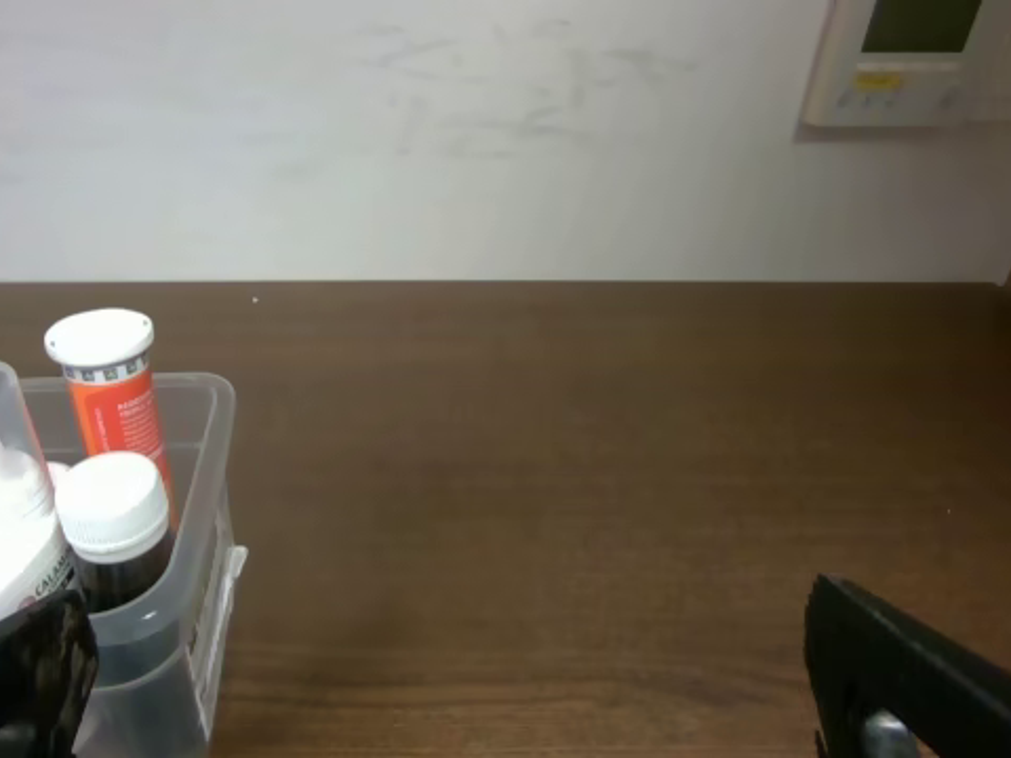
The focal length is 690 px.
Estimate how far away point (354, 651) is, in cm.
28.9
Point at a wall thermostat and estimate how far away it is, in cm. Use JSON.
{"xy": [925, 62], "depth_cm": 54.0}
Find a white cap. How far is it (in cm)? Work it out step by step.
Location: (112, 487)
Opposite edges: (94, 458), (133, 556)
Apparent span = √((133 - 94)² + (556 - 458)²) = 105 px
Actual span ≈ 3.3 cm
Depth = focal length × actual span / apparent span = 690 × 3.3 / 105 = 21.7 cm
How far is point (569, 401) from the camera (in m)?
0.456
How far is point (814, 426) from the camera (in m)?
0.435
